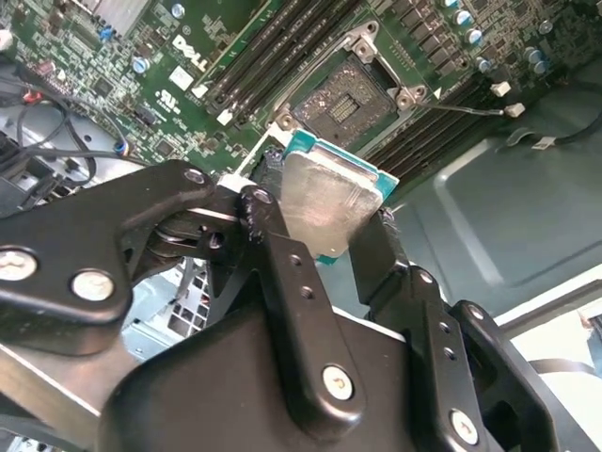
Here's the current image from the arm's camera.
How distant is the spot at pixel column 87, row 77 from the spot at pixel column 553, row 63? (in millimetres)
322 mm
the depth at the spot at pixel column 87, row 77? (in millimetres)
The depth is 260 mm.
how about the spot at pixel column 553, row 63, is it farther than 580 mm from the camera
no
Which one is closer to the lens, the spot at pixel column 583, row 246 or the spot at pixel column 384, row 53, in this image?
I'd say the spot at pixel column 583, row 246.
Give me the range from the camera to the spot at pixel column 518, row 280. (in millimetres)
193 mm.
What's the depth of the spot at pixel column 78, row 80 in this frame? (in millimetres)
About 261 mm from the camera.
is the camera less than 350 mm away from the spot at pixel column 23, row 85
yes
